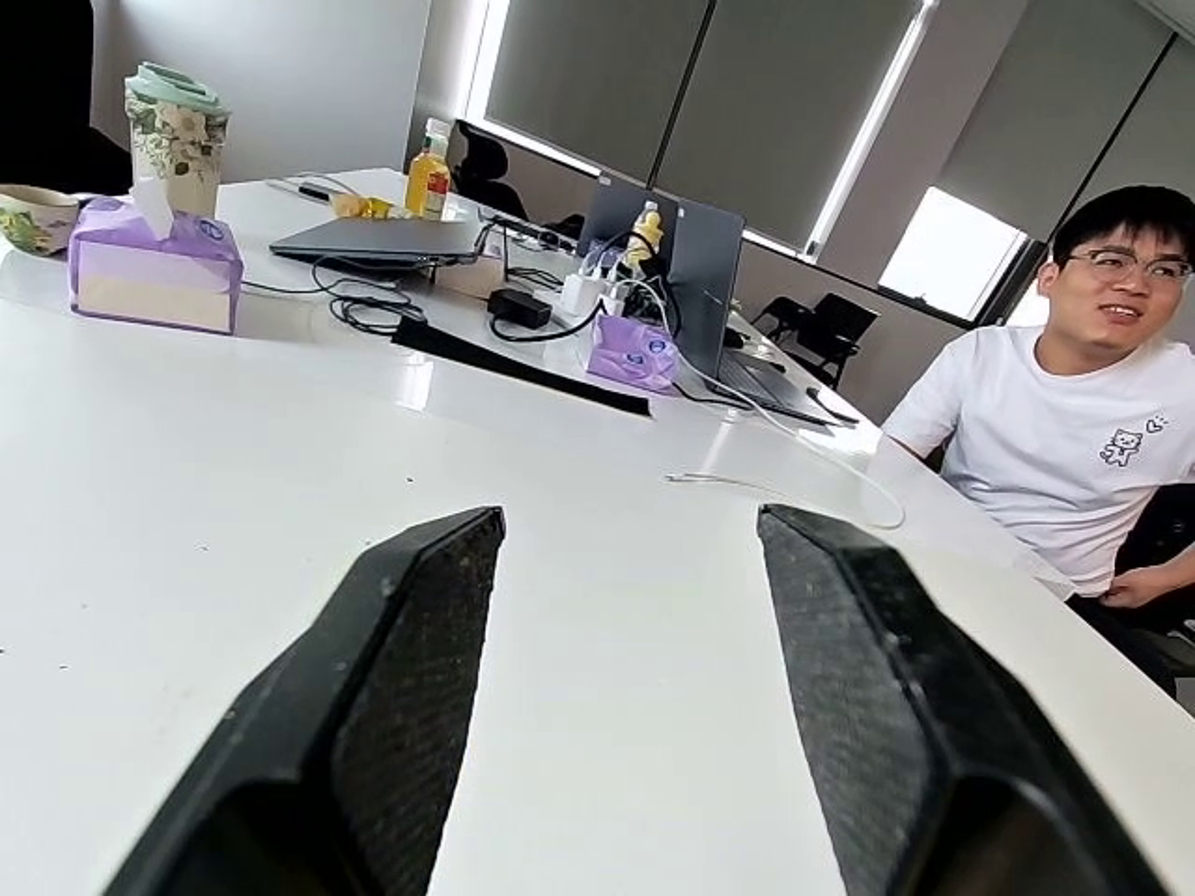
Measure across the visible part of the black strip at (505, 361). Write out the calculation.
Actual size ≈ 28.8 cm
Edges: (399, 329), (649, 405)
Size in pixels = √((649 - 399)² + (405 - 329)²) = 261 px
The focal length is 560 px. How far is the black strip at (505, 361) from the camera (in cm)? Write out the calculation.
Distance = focal length × actual size / size in pixels = 560 × 28.8 / 261 = 61.8 cm
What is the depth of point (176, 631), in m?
0.225
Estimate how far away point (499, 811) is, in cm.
21.0
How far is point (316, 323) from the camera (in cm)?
54.2
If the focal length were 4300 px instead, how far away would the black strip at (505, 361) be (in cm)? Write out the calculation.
Distance = focal length × actual size / size in pixels = 4300 × 28.8 / 261 = 474.5 cm
